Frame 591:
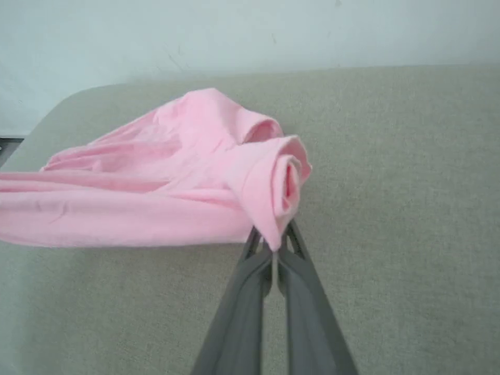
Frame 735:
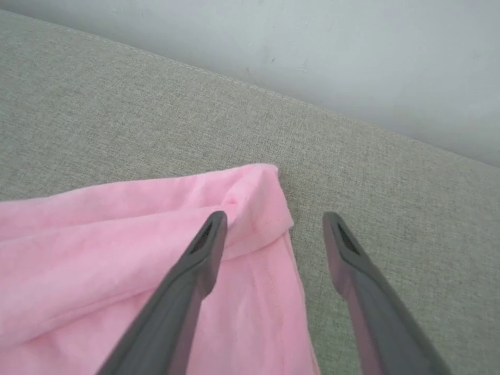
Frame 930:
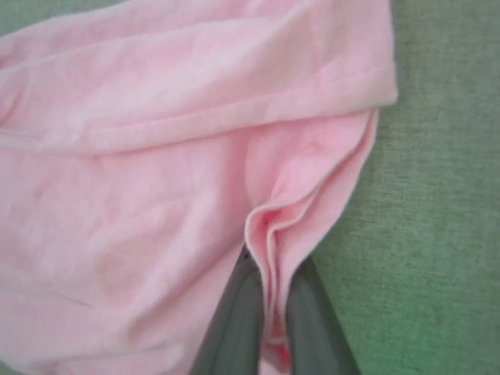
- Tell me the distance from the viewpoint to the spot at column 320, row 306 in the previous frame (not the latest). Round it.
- 13cm.
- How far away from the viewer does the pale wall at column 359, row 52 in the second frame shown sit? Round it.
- It's about 21cm away.
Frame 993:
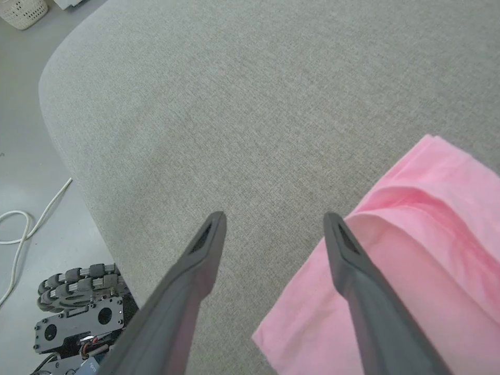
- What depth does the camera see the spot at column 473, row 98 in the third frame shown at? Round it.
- 8cm.
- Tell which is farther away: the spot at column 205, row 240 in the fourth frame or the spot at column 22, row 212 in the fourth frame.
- My answer is the spot at column 22, row 212 in the fourth frame.
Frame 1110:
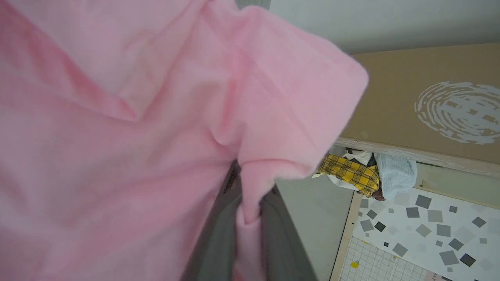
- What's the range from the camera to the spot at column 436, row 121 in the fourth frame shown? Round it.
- Roughly 15cm from the viewpoint.
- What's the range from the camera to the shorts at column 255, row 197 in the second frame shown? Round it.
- I'd say 15cm.
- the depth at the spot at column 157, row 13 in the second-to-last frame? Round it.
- Approximately 30cm.
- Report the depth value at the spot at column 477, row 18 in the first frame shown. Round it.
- It's about 34cm away.
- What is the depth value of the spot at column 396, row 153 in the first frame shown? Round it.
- It's about 25cm away.
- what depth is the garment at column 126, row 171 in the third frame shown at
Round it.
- Approximately 11cm.
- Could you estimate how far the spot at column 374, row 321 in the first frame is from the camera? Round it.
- Around 18cm.
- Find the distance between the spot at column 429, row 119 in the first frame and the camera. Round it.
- Close to 27cm.
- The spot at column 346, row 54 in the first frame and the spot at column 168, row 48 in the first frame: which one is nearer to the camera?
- The spot at column 346, row 54 in the first frame, I think.
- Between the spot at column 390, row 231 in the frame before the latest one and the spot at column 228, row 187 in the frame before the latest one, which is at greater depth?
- That would be the spot at column 228, row 187 in the frame before the latest one.
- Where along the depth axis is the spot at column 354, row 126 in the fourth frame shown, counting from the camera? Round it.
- 17cm from the camera.
